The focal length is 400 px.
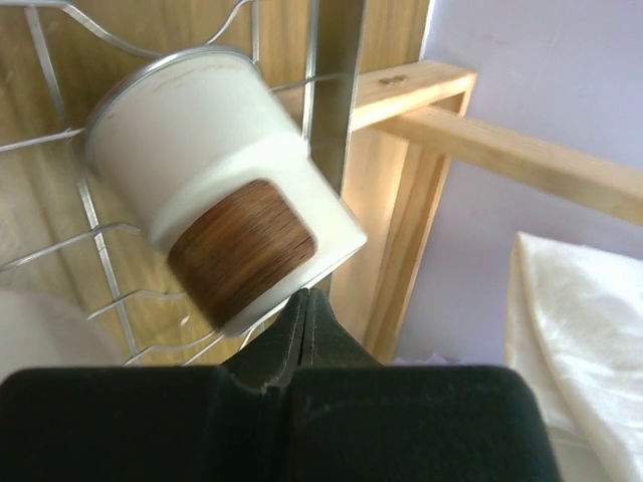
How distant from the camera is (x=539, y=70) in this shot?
34.1cm

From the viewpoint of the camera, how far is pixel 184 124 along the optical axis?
0.120 meters

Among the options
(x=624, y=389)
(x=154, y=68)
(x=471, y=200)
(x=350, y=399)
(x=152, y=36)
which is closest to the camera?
(x=350, y=399)

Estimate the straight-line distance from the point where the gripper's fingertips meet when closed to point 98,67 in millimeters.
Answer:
133

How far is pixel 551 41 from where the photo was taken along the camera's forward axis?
1.067 ft

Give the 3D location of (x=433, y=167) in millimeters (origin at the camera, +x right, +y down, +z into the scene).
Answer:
(118, -82, 426)

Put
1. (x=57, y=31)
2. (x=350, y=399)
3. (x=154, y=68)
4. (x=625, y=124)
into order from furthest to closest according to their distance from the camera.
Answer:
1. (x=625, y=124)
2. (x=57, y=31)
3. (x=154, y=68)
4. (x=350, y=399)

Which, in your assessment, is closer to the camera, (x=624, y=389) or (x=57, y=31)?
(x=57, y=31)

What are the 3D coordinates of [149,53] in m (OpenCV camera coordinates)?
(-0.081, -0.088, 0.181)

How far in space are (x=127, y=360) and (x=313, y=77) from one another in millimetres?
219

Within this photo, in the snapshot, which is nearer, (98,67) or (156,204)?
(156,204)

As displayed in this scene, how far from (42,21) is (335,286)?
0.353 metres

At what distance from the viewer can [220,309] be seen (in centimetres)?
12.4

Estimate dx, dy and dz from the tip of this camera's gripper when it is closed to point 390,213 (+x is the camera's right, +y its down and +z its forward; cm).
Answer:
(8.6, -5.6, 33.1)

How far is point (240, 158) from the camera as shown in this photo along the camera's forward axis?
0.121m

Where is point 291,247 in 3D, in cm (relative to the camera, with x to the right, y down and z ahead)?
(-1.0, 0.1, 12.3)

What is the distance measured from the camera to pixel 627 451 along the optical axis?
237mm

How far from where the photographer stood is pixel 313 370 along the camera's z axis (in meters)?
0.035

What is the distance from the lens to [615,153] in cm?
33.5

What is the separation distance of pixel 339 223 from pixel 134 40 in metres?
0.129

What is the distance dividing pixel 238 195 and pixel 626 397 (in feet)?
0.963

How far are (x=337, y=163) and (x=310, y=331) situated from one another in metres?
0.166

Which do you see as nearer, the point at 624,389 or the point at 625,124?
the point at 624,389

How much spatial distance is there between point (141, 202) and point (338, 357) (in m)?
0.083

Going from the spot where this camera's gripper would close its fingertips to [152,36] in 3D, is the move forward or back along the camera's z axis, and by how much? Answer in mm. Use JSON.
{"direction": "forward", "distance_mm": 30}

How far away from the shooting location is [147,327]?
0.256 metres

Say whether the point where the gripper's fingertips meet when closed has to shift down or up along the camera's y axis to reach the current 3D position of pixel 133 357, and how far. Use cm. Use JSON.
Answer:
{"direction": "down", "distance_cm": 5.5}
